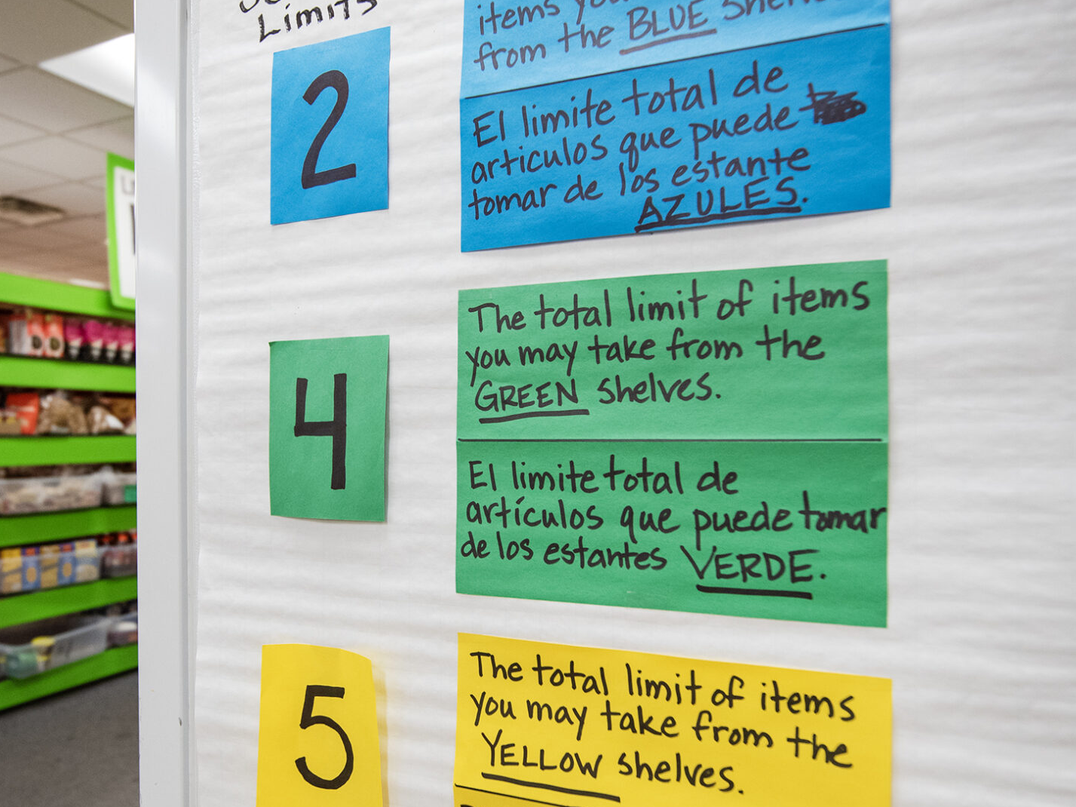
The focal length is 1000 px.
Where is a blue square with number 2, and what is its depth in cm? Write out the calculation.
Position in the image: (332, 128)
Edges: (318, 217), (345, 35)
Apparent span = √((345 - 318)² + (217 - 35)²) = 184 px
Actual span ≈ 11.1 cm
Depth = focal length × actual span / apparent span = 1000 × 11.1 / 184 = 60.3 cm
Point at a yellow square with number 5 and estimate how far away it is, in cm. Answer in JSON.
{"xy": [320, 742], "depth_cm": 60.6}
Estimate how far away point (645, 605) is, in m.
0.544
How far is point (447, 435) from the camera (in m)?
0.577
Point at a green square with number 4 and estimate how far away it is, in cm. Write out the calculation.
Position in the image: (329, 428)
Edges: (326, 517), (332, 341)
Apparent span = √((332 - 326)² + (517 - 341)²) = 176 px
Actual span ≈ 10.6 cm
Depth = focal length × actual span / apparent span = 1000 × 10.6 / 176 = 60.2 cm
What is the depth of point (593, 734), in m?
0.551
